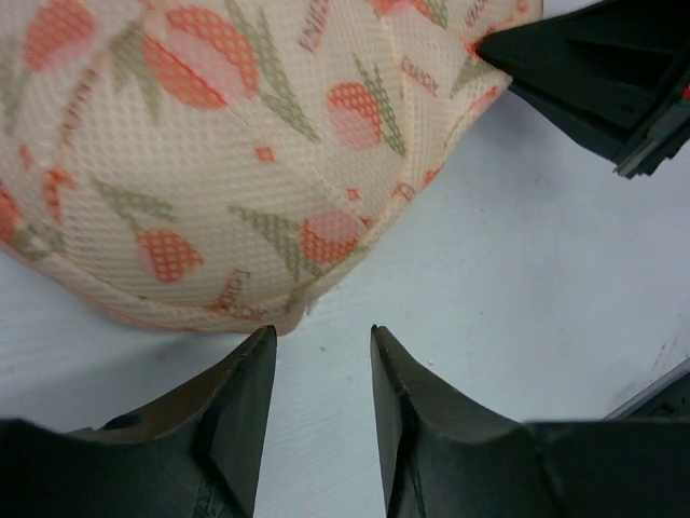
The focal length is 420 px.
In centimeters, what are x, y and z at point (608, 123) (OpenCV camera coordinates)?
(12.0, -6.5, 19.5)

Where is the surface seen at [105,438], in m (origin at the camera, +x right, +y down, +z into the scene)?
(-0.038, 0.027, 0.064)

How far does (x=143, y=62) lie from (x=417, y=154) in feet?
0.337

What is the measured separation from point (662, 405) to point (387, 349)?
41.8cm

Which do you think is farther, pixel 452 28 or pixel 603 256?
pixel 603 256

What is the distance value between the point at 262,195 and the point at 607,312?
34.1cm

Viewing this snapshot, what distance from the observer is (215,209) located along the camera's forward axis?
131 millimetres

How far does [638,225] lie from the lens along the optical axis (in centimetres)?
37.9

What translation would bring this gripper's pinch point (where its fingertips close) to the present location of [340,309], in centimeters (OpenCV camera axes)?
(0.2, 0.0, 7.0)

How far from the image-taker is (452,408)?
0.078m

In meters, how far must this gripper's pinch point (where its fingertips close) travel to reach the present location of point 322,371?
0.074

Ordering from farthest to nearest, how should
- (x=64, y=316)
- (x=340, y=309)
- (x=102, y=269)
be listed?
(x=340, y=309)
(x=64, y=316)
(x=102, y=269)

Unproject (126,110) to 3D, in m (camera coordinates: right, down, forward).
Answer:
(-0.062, -0.042, 0.115)

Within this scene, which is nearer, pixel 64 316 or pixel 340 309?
pixel 64 316

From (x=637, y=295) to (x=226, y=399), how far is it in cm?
41.9

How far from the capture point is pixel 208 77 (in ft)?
0.396

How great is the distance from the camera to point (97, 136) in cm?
11.4

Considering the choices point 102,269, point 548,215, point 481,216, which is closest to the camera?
point 102,269

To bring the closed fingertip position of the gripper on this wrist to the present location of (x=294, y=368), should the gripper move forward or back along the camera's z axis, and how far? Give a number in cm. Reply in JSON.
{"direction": "forward", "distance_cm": 5.8}

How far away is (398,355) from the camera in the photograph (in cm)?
11.2

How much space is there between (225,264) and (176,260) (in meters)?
0.016

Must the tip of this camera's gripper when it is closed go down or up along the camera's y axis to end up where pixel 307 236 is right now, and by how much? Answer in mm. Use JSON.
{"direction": "up", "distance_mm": 33}

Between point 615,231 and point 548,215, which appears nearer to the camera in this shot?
point 548,215

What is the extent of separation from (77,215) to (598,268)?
1.197 feet

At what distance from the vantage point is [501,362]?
0.289m

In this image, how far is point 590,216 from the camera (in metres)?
0.336

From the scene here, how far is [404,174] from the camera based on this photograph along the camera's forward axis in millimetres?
170
